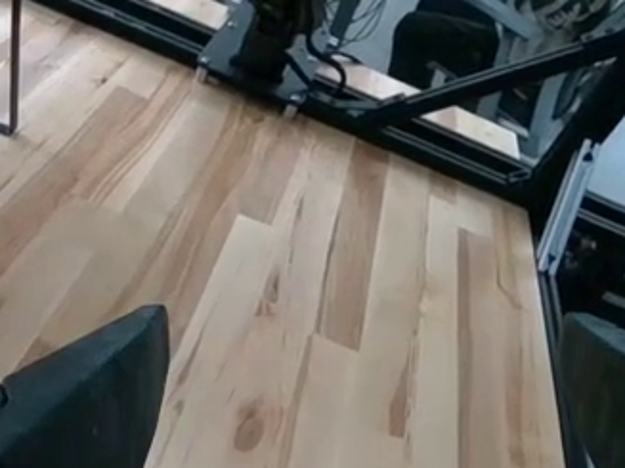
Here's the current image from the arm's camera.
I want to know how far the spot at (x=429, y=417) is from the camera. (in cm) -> Looks like 47.5 cm.
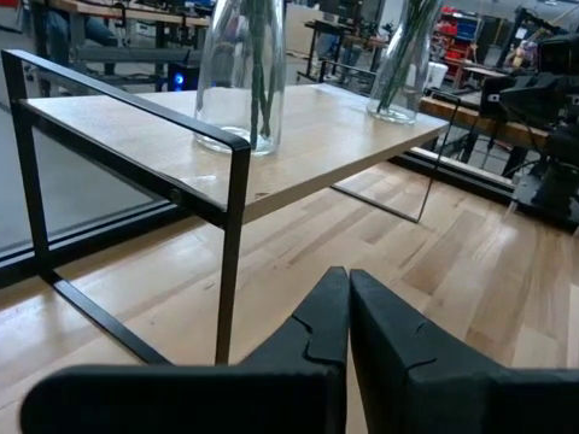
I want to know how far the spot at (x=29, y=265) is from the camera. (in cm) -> Looks like 33.8 cm.
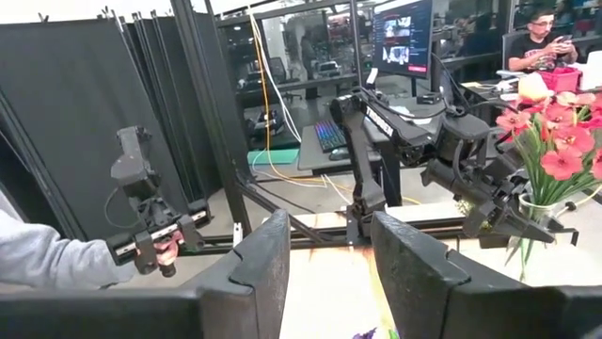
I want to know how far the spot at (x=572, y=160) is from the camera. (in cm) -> Looks like 34.8 cm.
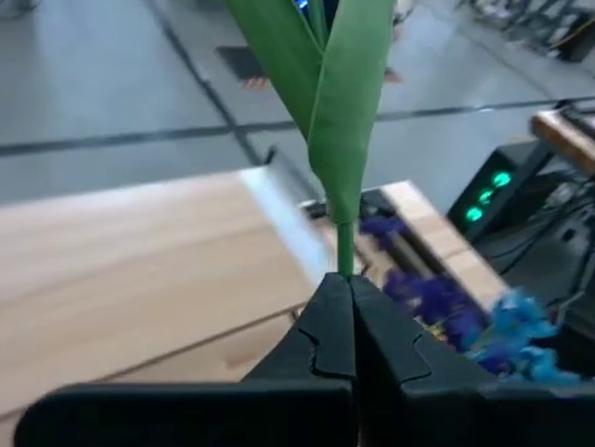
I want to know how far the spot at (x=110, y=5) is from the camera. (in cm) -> Looks like 289.2 cm.
